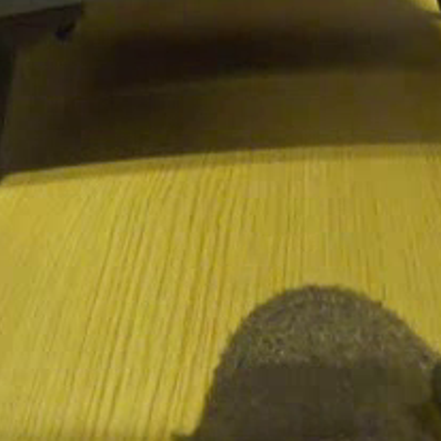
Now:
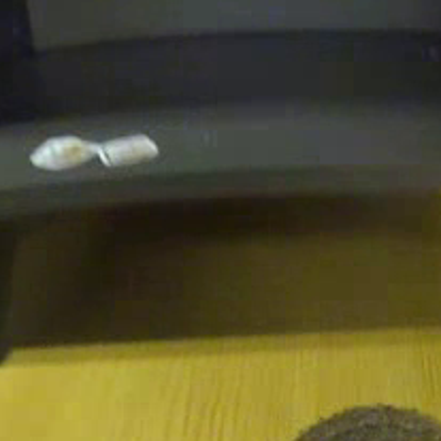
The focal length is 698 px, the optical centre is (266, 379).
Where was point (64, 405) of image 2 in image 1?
[61, 224]
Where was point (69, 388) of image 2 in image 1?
[65, 208]
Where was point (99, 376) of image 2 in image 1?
[97, 195]
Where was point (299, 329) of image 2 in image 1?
[307, 148]
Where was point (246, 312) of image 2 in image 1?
[250, 135]
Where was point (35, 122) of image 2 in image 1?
out of view
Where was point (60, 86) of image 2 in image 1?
out of view
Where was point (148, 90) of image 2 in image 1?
out of view
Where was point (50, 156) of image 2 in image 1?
out of view
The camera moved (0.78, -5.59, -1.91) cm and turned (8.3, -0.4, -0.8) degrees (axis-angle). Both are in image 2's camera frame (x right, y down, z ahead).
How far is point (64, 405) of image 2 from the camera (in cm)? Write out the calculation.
Match in image 1: (61, 224)
Lens distortion: too large to triangulate
Depth by eye ≈ 34.8 cm
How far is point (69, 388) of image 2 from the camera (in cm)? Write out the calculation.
Match in image 1: (65, 208)
Lens distortion: too large to triangulate
Depth by eye ≈ 35.8 cm
